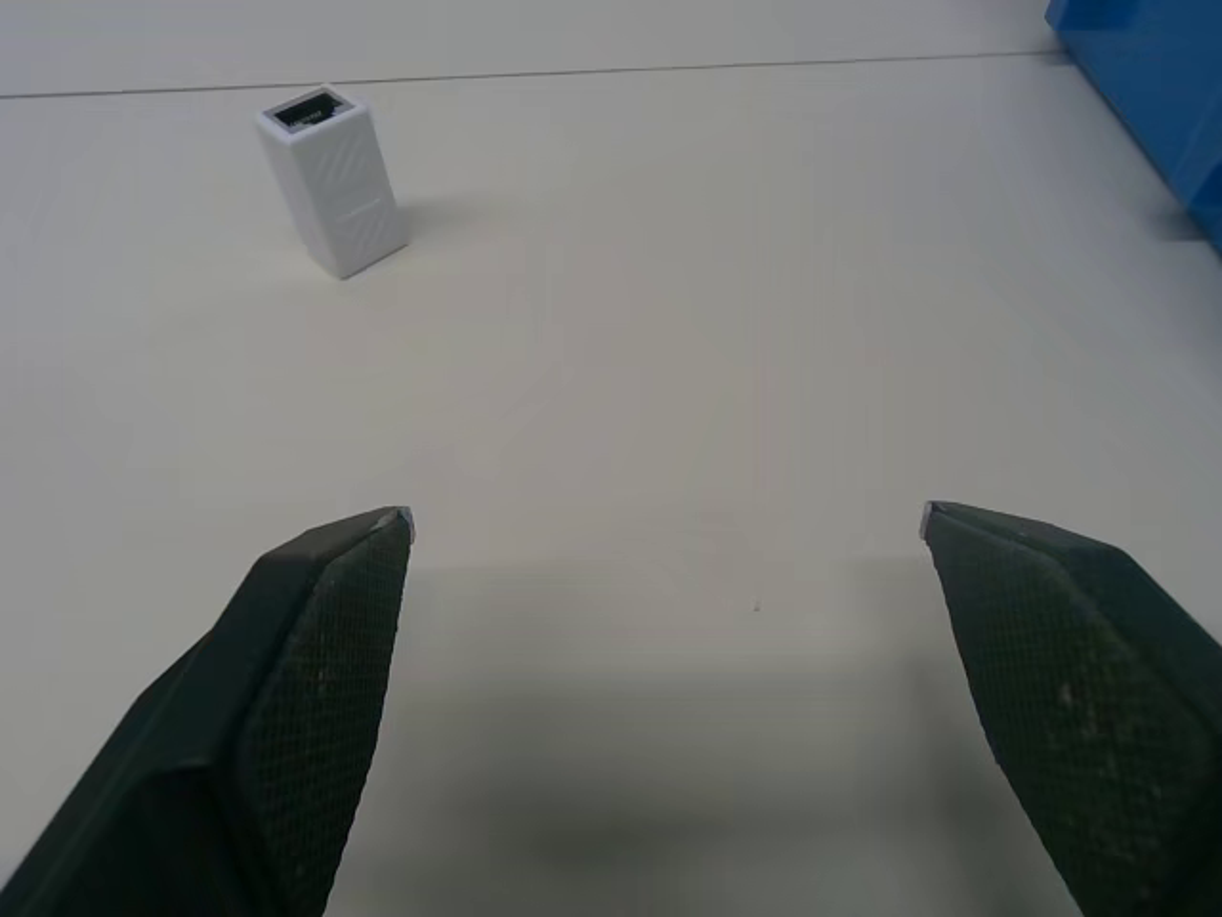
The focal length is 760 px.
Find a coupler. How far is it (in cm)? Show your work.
Location: (335, 182)
Edge pixels: (285, 200), (385, 163)
Apparent size = sqrt((385 - 285)^2 + (200 - 163)^2) = 107 px
Real size ≈ 2.5 cm
Depth = focal length * real size / apparent size = 760 * 2.5 / 107 = 17.8 cm
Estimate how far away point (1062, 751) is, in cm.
7.0
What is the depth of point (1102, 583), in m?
0.069
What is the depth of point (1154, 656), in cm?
6.1
